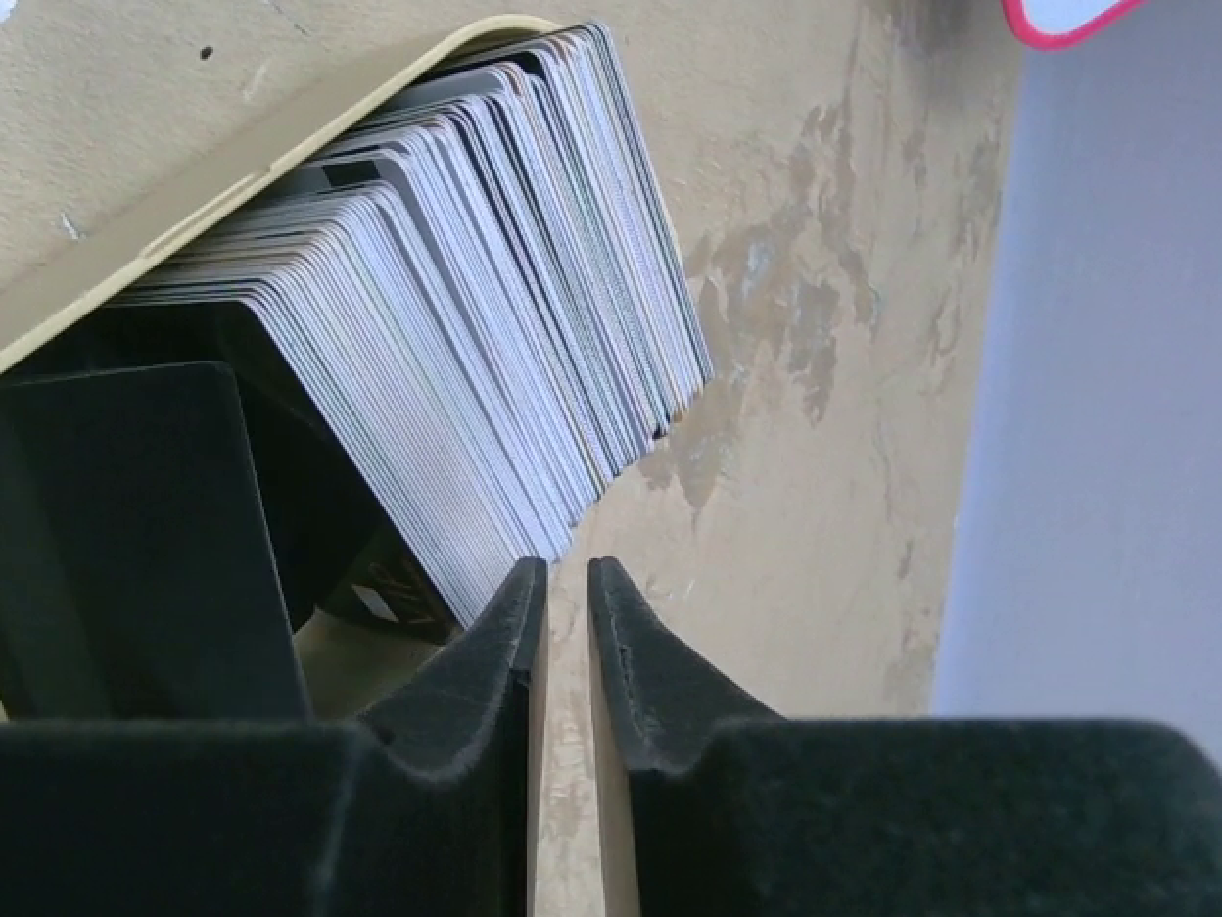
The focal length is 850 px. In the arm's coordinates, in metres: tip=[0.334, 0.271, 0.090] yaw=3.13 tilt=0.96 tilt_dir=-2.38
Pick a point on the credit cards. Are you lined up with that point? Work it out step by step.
Credit cards: at (474, 294)
Where the gripper would land if lowered vertically: (486, 541)
Gap right in the picture ~ -0.001 m
Gap up in the picture ~ 0.046 m
Picture right, in the arm's axes = (cos(yaw), sin(yaw)) = (cos(3.13), sin(3.13)) = (-1.000, 0.012)
Picture up, in the arm's axes = (-sin(yaw), cos(yaw)) = (-0.012, -1.000)
Move = gap right * picture right + gap up * picture up = -0.001 * (-1.000, 0.012) + 0.046 * (-0.012, -1.000) = (0.000, -0.046) m
Target = tip + move = (0.334, 0.271) + (0.000, -0.046) = (0.334, 0.225) m
Length of the move = sqrt(0.000**2 + (-0.046)**2) = 0.046 m
Lined up (within 0.02 m)? 0.046 >= 0.02, so no
